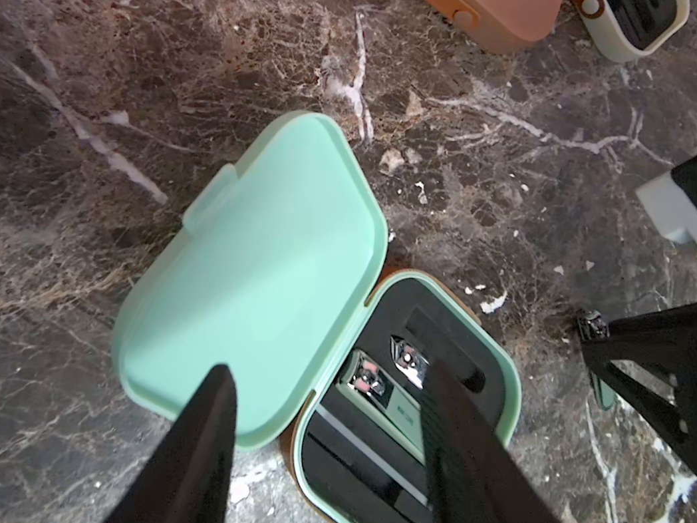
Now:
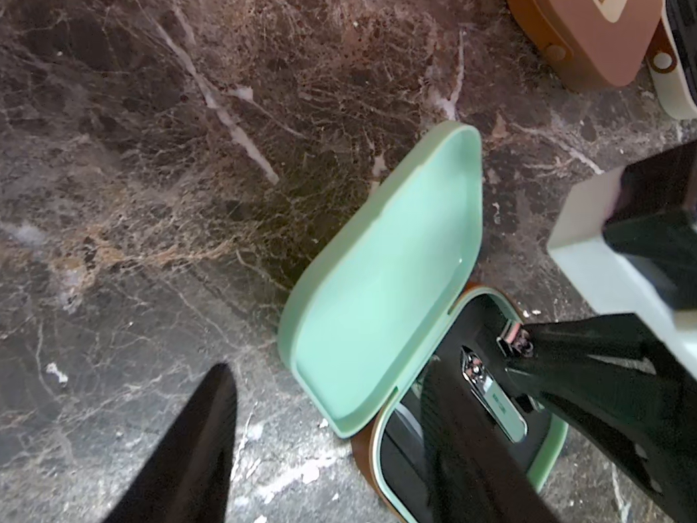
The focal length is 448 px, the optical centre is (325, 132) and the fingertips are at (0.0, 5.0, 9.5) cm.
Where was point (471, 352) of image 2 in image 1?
[402, 341]
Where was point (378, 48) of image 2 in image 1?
[264, 47]
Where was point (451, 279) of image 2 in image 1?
[364, 269]
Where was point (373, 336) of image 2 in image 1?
[275, 339]
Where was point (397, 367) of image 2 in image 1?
[314, 368]
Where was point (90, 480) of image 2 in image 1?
out of view
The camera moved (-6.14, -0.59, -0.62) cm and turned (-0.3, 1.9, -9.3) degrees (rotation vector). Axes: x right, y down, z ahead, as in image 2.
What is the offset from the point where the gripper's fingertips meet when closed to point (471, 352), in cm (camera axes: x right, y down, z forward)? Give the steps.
Same point in image 1: (402, 341)
Lens distortion: small
Corrected for the turn = (402, 341) rotated by (0.3, -1.9, 9.3) degrees = (352, 346)
Parallax in x = 352 − 471 = -119 px
Pixels from centre = 352 − 325 = 27 px
Depth = (focal length × move right − pixels from centre × move ahead) / parallax = (448 × (-6.14) − 27 × (-0.62)) / (-119) = (-2750.72 − (-16.74)) / (-119) = -2733.98 / (-119) = 23.0 cm
Right of the camera ≈ 7.5 cm
Down from the camera ≈ 10.6 cm
From the fingertips = (right, down, depth) − fingertips = (7.5, 10.6, 23.0) − (0.0, 5.0, 9.5) = (7.5, 5.6, 13.5) cm
Is that point where the fingertips would close? no
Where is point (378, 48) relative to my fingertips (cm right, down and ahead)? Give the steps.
Same point in image 1: (264, 47)
Lens distortion: small
Corrected for the turn = (264, 47) rotated by (0.3, -1.9, 9.3) degrees = (264, 34)
Parallax in x = 264 − 378 = -114 px
Pixels from centre = 264 − 325 = -61 px
Depth = (focal length × move right − pixels from centre × move ahead) / parallax = (448 × (-6.14) − (-61) × (-0.62)) / (-114) = (-2750.72 − 37.82) / (-114) = -2788.54 / (-114) = 24.5 cm
Right of the camera ≈ 2.9 cm
Down from the camera ≈ -4.3 cm
From the fingertips = (right, down, depth) − fingertips = (2.9, -4.3, 24.5) − (0.0, 5.0, 9.5) = (2.9, -9.3, 15.0) cm
Is that point where the fingertips would close? no
